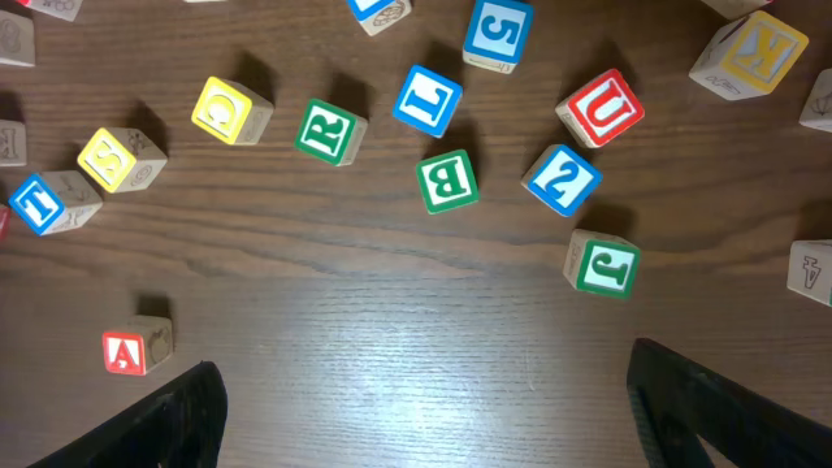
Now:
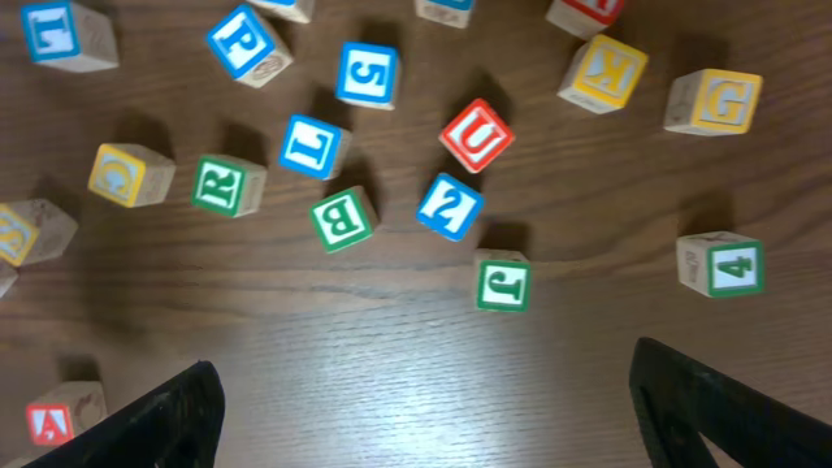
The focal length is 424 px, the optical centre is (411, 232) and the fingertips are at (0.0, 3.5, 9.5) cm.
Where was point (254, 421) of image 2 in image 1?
[317, 377]
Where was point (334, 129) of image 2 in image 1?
[454, 85]
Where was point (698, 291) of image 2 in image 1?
[813, 299]
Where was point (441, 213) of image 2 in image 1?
[555, 185]
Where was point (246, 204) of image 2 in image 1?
[348, 155]
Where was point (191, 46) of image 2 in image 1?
out of view
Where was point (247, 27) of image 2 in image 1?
out of view
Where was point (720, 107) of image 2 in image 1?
out of view
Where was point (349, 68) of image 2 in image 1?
[480, 21]
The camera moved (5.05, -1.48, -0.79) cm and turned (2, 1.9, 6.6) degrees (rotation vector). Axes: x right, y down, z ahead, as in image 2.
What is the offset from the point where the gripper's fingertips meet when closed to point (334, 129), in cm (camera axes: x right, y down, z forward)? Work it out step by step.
Same point in image 1: (454, 85)
Lens distortion: small
Corrected for the turn = (454, 85) rotated by (-2, -1.9, -6.6) degrees = (423, 99)
Parallax in x = 423 - 334 = 89 px
Pixels from centre = 423 - 411 = 12 px
Depth = (focal length × move right - pixels from centre × move ahead) / parallax = (424 × 5.05 - 12 × (-0.79)) / 89 = (2141.2 - (-9.48)) / 89 = 2150.68 / 89 = 24.2 cm
Right of the camera = (x - centre x) × depth / focal length = (334 - 411) × 24.2 / 424 = -4.4 cm
Down from the camera = (y - centre y) × depth / focal length = (129 - 232) × 24.2 / 424 = -5.9 cm
From the fingertips = (right, down, depth) - fingertips = (-4.4, -5.9, 24.2) - (0.0, 3.5, 9.5) = (-4.4, -9.4, 14.7) cm
Is that point where the fingertips would close? no
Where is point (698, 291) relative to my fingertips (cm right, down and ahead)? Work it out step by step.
Same point in image 1: (813, 299)
Lens distortion: small
Corrected for the turn = (813, 299) rotated by (-2, -1.9, -6.6) degrees = (794, 267)
Parallax in x = 794 - 698 = 96 px
Pixels from centre = 794 - 411 = 383 px
Depth = (focal length × move right - pixels from centre × move ahead) / parallax = (424 × 5.05 - 383 × (-0.79)) / 96 = (2141.2 - (-302.57)) / 96 = 2443.77 / 96 = 25.5 cm
Right of the camera ≈ 17.5 cm
Down from the camera ≈ 3.6 cm
From the fingertips = (right, down, depth) - fingertips = (17.5, 3.6, 25.5) - (0.0, 3.5, 9.5) = (17.5, 0.1, 16.0) cm
Is that point where the fingertips would close? no
